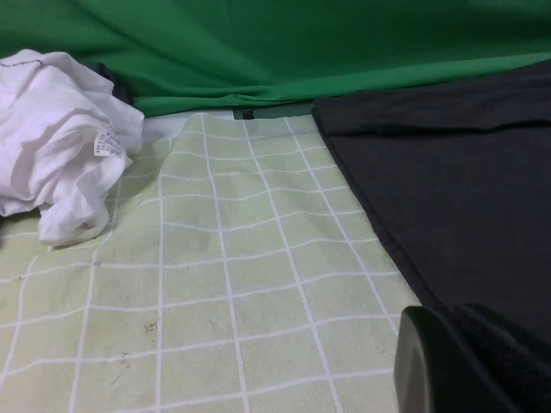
Prompt: The shirt at [476, 189] to the spot at pixel [448, 197], how far in cm? Format: JSON
Response: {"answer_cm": 2.7}

Prompt: How far does the camera sit from the spot at pixel [109, 149] in cm? Format: JSON
Response: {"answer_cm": 43.6}

Prompt: Tell me which of the shirt at [476, 189] and the spot at pixel [166, 128] is more distant from the lens. Format: JSON
Response: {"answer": "spot at pixel [166, 128]"}

Prompt: is the spot at pixel [252, 167] nearer to camera compared to the spot at pixel [448, 197]
Format: JSON
Response: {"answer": false}

Prompt: depth of the tablecloth at [217, 258]
Give it in cm. Format: JSON
Response: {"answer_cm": 37.9}

Prompt: Say the depth of the spot at pixel [379, 100]. Give it in cm. Format: JSON
Response: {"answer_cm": 59.1}

Prompt: Is the spot at pixel [373, 244] set back farther from the camera than the spot at pixel [287, 104]? Format: JSON
Response: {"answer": false}

